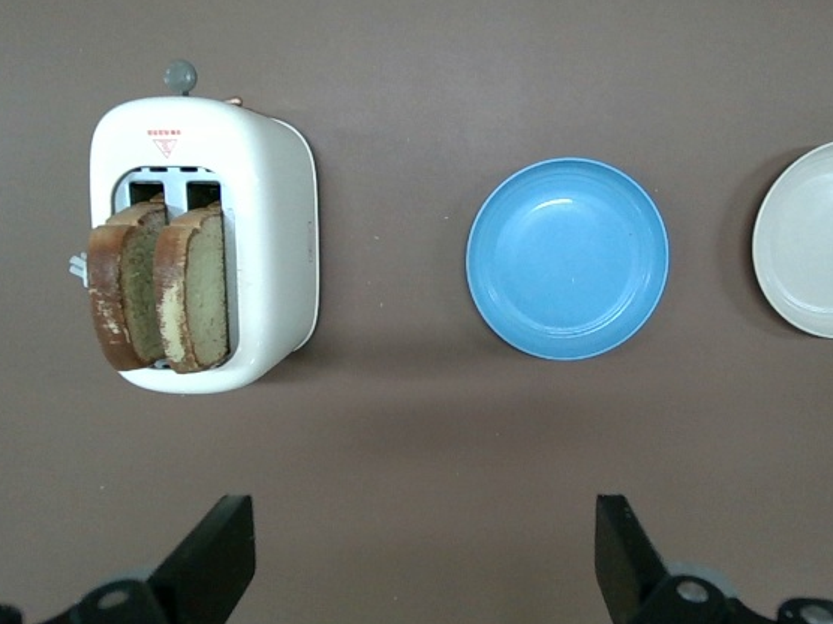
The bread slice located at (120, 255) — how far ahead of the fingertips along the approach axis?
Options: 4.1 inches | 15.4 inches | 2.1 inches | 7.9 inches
7.9 inches

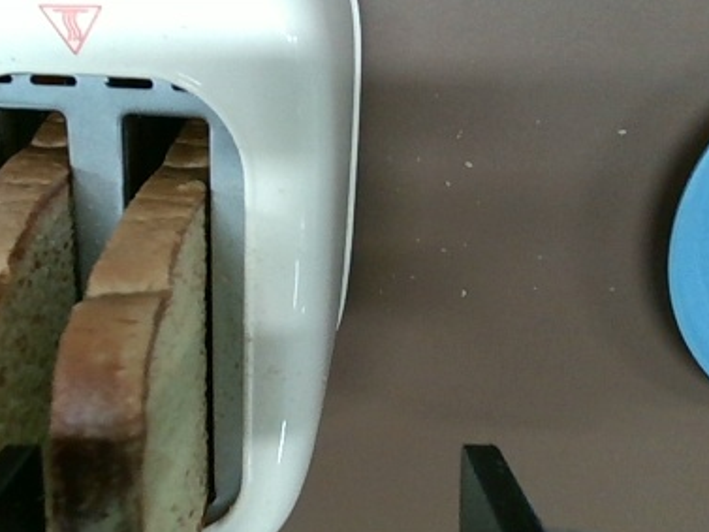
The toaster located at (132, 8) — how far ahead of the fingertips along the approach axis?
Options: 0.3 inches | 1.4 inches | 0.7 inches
1.4 inches

